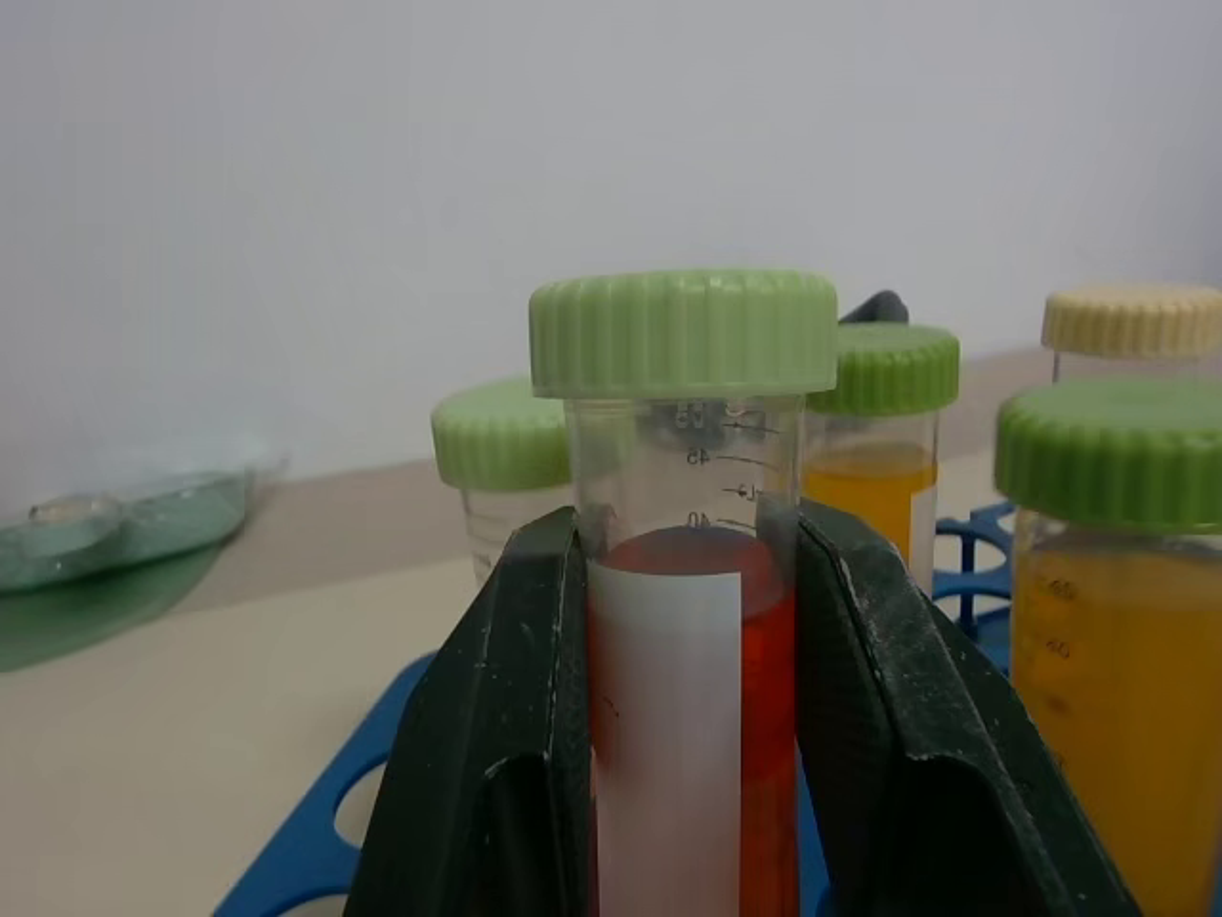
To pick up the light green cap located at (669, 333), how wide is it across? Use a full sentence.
Side to side, the width of the light green cap located at (669, 333) is about 11 mm.

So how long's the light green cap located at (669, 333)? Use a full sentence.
Measured end to end, the light green cap located at (669, 333) is approximately 31 mm.

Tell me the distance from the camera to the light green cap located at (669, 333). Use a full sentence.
Looking through the camera, the light green cap located at (669, 333) is about 70 mm away.

